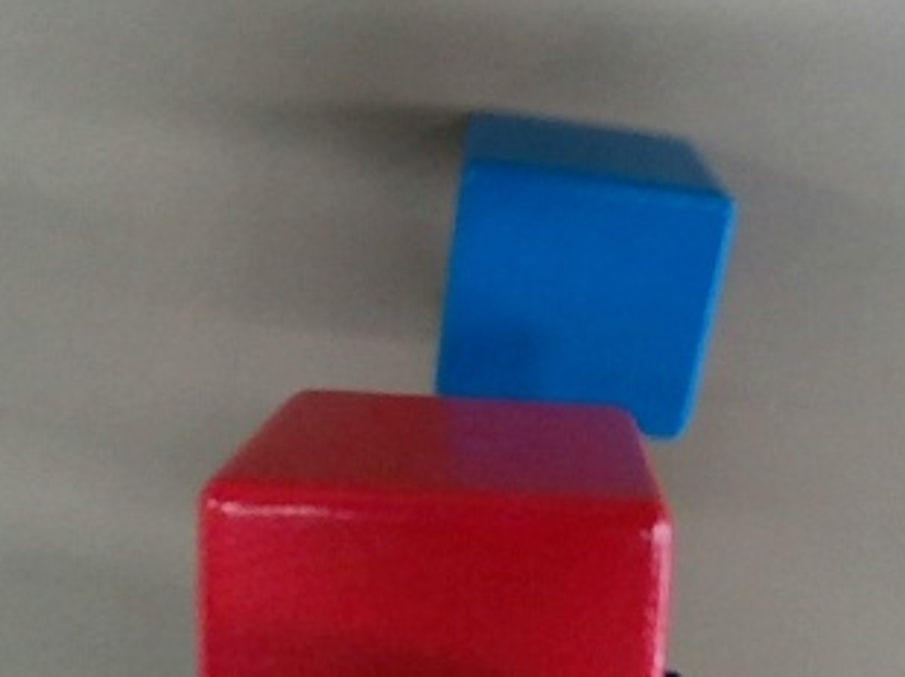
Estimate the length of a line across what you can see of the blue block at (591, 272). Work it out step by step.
Real size ≈ 4.8 cm
Endpoints: (454, 245), (717, 297)
Size in pixels = sqrt((717 - 454)^2 + (297 - 245)^2) = 268 px
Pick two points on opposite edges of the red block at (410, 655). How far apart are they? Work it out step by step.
Real size ≈ 5.0 cm
Endpoints: (204, 645), (661, 669)
Size in pixels = sqrt((661 - 204)^2 + (669 - 645)^2) = 458 px
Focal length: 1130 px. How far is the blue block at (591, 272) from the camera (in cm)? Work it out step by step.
Distance = focal length * real size / size in pixels = 1130 * 4.8 / 268 = 20.2 cm
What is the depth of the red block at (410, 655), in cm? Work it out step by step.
Distance = focal length * real size / size in pixels = 1130 * 5.0 / 458 = 12.3 cm
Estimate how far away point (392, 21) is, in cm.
23.4
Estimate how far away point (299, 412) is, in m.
0.15
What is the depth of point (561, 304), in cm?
20.5
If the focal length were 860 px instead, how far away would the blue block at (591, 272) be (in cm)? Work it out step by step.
Distance = focal length * real size / size in pixels = 860 * 4.8 / 268 = 15.4 cm
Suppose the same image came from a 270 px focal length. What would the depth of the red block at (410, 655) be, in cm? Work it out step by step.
Distance = focal length * real size / size in pixels = 270 * 5.0 / 458 = 2.9 cm
